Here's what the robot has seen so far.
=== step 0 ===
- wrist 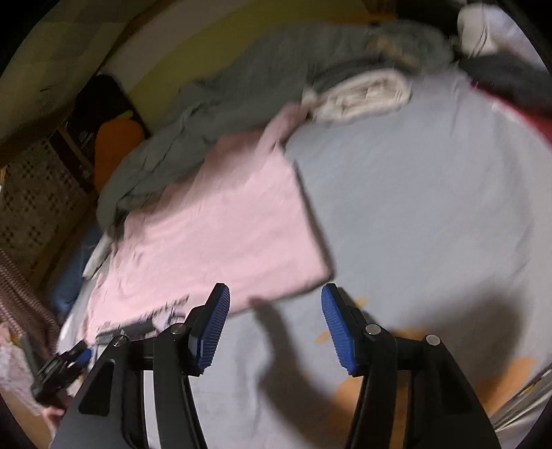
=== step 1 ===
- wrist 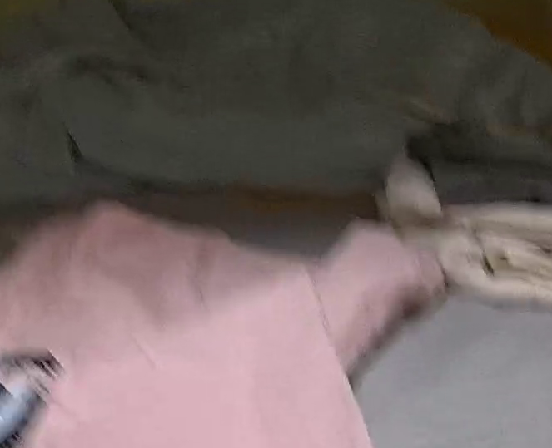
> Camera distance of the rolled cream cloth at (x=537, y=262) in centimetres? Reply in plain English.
The camera depth at the rolled cream cloth at (x=537, y=262) is 30.2 cm.
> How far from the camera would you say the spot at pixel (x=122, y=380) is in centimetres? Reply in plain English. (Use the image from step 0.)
The camera depth at the spot at pixel (x=122, y=380) is 4.4 cm.
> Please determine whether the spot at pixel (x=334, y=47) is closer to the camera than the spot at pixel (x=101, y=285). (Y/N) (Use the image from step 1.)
N
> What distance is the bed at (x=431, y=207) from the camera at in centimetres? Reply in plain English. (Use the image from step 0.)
From the lens, the bed at (x=431, y=207) is about 11.8 cm away.
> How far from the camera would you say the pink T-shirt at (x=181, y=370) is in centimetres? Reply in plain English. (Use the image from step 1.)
Relative to the camera, the pink T-shirt at (x=181, y=370) sits at a depth of 21.4 cm.
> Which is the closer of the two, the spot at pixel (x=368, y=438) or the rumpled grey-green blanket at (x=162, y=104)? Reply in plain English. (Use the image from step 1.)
Of the spot at pixel (x=368, y=438) and the rumpled grey-green blanket at (x=162, y=104), the lower depth value goes to the spot at pixel (x=368, y=438).
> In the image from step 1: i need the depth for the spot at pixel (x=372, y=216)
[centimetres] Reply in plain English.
The spot at pixel (x=372, y=216) lies at roughly 45.5 cm from the camera.
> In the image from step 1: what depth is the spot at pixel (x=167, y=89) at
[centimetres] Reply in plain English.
In camera coordinates, the spot at pixel (x=167, y=89) has a depth of 59.9 cm.
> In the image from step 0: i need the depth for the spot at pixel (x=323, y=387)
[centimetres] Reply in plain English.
The distance from the camera to the spot at pixel (x=323, y=387) is 9.0 cm.
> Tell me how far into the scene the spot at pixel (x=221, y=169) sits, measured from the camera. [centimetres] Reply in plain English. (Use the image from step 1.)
The z-distance from the camera to the spot at pixel (x=221, y=169) is 52.3 cm.
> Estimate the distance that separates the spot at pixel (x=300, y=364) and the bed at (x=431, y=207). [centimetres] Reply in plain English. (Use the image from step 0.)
The estimated distance from the bed at (x=431, y=207) to the spot at pixel (x=300, y=364) is 13.2 cm.
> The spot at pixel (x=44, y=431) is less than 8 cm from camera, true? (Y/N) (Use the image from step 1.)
N
